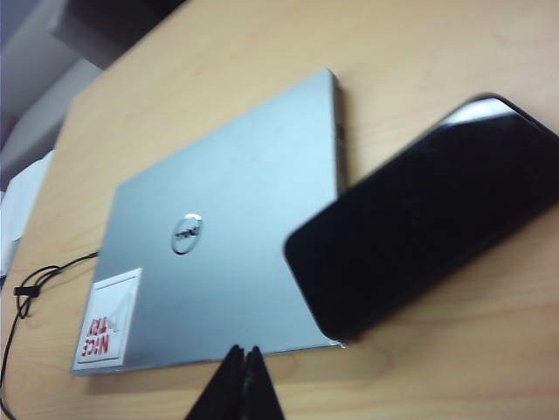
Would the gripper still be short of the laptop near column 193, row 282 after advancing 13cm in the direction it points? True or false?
true
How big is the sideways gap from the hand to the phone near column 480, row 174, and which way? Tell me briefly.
Maybe 11.5cm to the right.
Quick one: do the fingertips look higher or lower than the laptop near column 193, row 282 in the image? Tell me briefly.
In the image, the fingertips appear lower than the laptop near column 193, row 282.
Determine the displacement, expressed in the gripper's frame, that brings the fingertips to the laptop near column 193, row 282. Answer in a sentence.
Shift 7.2cm to the left, 14.6cm down and 19.0cm forward.
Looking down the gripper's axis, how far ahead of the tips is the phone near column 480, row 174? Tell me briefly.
Estimated 13.9cm.
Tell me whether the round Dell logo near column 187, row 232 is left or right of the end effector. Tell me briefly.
Left, I think.
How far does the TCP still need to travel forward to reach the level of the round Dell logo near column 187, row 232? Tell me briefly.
Around 24.1cm to go.
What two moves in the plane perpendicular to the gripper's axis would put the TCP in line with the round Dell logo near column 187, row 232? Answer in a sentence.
Move 8.7cm to the left and 13.1cm down.
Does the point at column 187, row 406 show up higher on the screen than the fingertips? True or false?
False.
